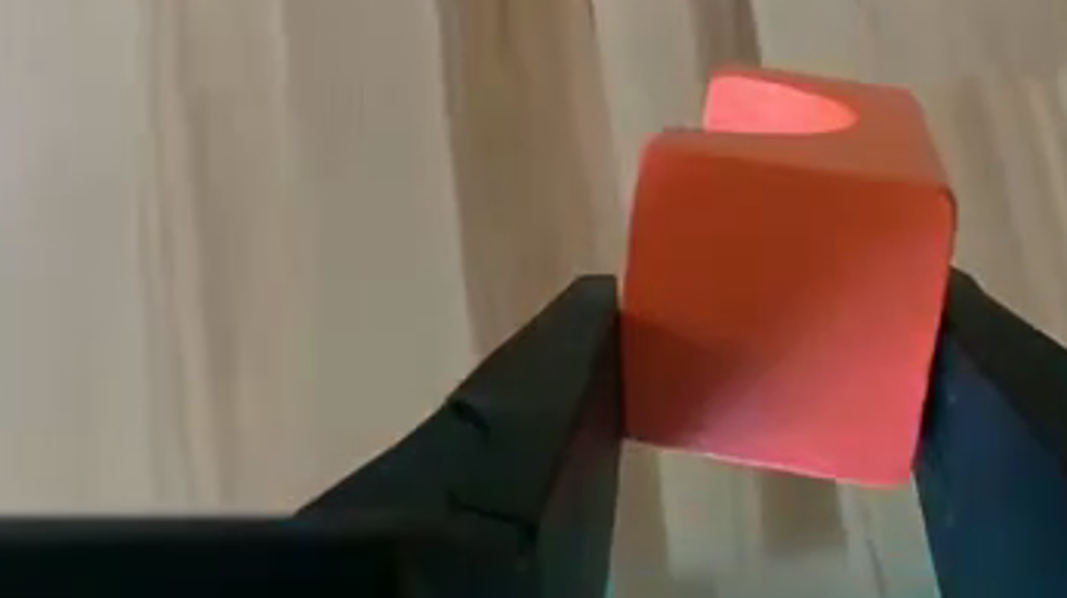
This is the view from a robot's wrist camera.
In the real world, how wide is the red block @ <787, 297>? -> 29 mm
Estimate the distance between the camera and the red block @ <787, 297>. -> 91 mm
